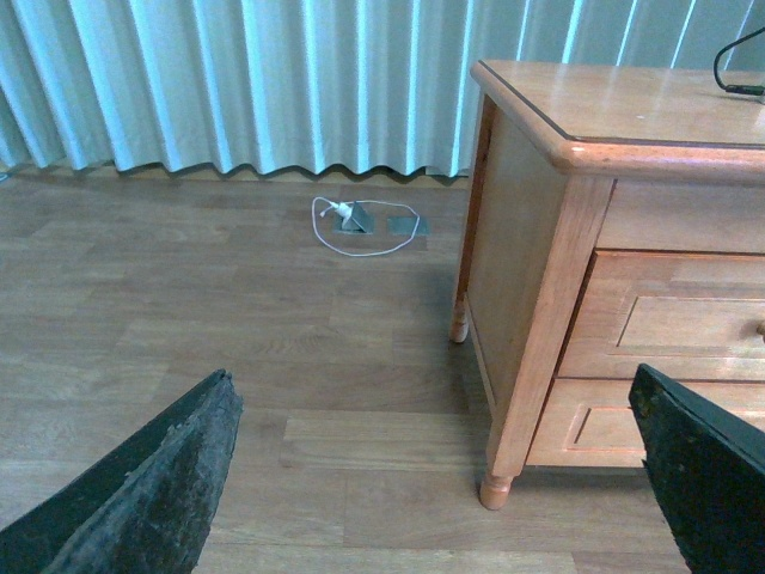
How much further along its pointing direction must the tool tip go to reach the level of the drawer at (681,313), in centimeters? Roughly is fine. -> The approach depth from the fingertips to the drawer at (681,313) is about 29 cm.
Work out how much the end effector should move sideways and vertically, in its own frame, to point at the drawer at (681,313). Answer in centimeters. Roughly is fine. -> To line the gripper up with the drawer at (681,313) in its own frame, it should move 27 cm right and 17 cm down.
